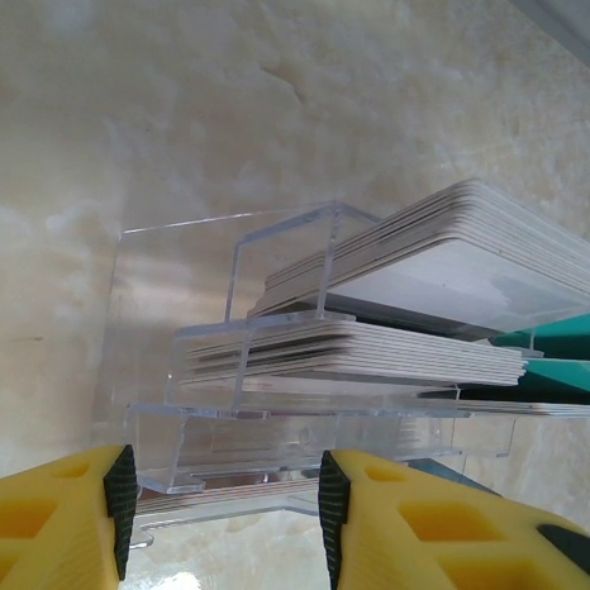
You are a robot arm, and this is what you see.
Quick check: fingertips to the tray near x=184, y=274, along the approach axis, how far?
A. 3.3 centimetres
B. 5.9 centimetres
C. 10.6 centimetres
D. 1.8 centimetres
C

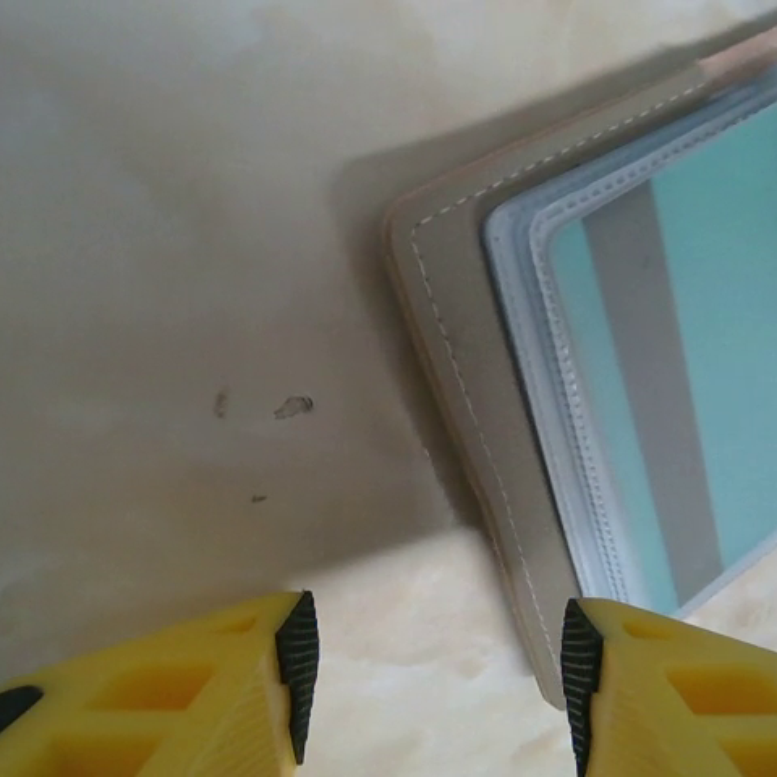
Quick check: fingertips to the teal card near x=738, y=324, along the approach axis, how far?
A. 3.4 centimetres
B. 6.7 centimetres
A

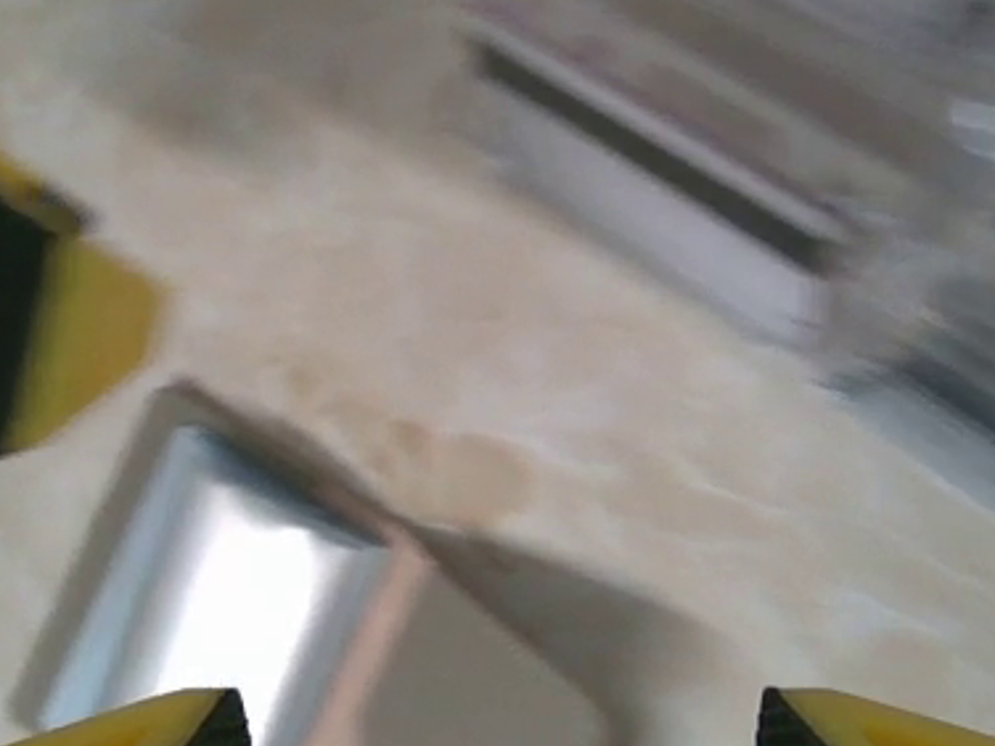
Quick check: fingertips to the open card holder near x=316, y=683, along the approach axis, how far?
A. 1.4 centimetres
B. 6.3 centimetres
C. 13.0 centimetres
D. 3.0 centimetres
C

